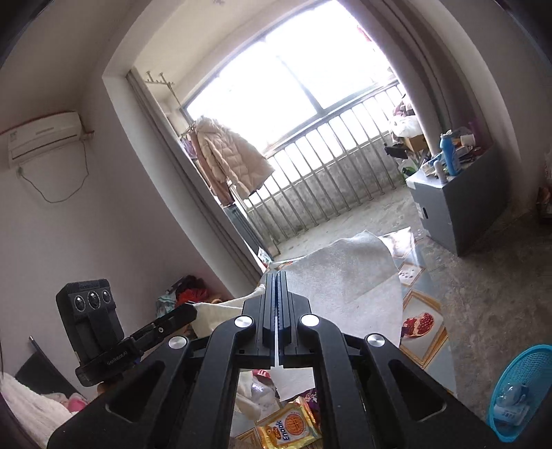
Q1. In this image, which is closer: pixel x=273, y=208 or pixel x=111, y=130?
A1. pixel x=111, y=130

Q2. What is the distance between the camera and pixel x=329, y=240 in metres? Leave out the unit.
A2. 2.05

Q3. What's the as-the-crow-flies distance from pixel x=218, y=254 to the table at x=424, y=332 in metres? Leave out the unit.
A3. 1.47

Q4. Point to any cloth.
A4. x=221, y=311

